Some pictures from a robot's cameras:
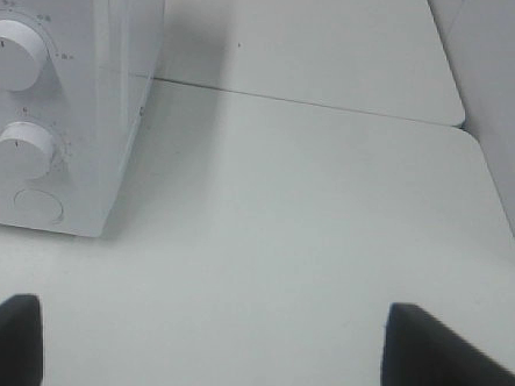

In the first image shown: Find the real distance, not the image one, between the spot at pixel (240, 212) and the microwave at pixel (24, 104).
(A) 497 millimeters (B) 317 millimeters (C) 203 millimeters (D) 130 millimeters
(C) 203 millimeters
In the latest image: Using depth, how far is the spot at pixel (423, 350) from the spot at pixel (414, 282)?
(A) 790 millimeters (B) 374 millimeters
(B) 374 millimeters
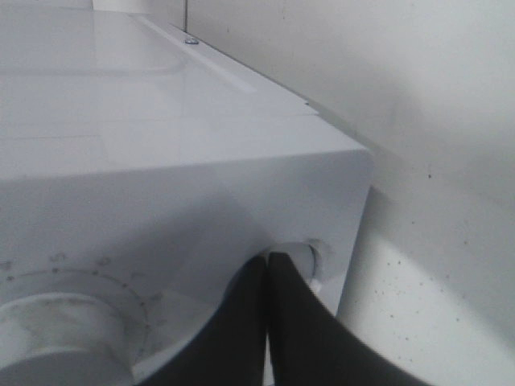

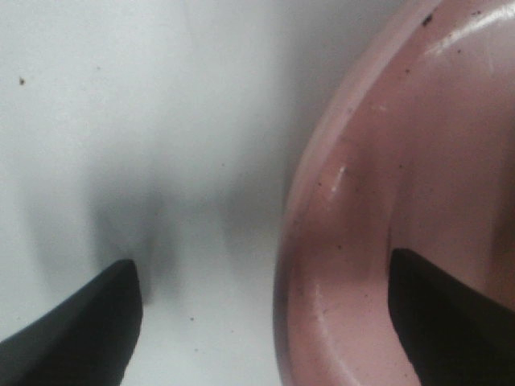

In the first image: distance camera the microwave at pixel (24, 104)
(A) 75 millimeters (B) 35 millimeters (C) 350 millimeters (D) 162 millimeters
(C) 350 millimeters
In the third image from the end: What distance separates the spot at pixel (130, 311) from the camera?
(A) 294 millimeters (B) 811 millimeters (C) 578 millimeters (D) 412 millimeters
(D) 412 millimeters
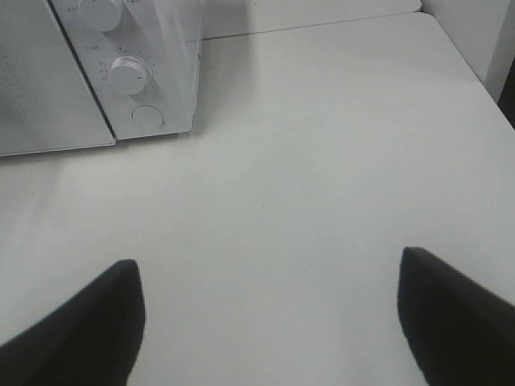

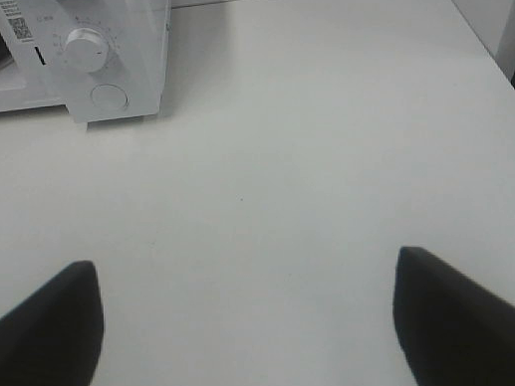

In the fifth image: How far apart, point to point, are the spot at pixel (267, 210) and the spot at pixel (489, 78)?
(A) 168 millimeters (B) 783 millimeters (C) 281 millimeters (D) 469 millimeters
(C) 281 millimeters
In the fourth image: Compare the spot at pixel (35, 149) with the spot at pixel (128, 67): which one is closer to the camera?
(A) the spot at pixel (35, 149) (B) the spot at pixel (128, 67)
(B) the spot at pixel (128, 67)
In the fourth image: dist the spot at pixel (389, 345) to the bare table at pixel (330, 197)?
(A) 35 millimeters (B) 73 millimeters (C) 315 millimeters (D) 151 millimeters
(D) 151 millimeters
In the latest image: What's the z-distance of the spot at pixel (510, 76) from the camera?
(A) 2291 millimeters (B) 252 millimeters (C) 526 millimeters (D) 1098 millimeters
(C) 526 millimeters
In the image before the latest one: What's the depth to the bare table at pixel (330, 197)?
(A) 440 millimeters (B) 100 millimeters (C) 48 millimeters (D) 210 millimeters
(A) 440 millimeters
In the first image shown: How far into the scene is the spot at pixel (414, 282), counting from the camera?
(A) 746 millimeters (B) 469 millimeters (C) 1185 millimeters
(B) 469 millimeters
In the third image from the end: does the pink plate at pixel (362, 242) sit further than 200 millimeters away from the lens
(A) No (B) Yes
(A) No
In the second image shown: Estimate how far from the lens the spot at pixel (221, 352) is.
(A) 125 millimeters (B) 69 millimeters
(B) 69 millimeters
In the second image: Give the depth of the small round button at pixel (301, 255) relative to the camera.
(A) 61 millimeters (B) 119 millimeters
(B) 119 millimeters
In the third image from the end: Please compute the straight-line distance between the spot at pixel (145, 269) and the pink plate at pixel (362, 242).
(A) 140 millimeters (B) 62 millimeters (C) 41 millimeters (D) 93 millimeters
(B) 62 millimeters
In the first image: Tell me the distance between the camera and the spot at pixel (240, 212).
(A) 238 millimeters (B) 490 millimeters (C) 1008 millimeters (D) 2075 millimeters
(B) 490 millimeters
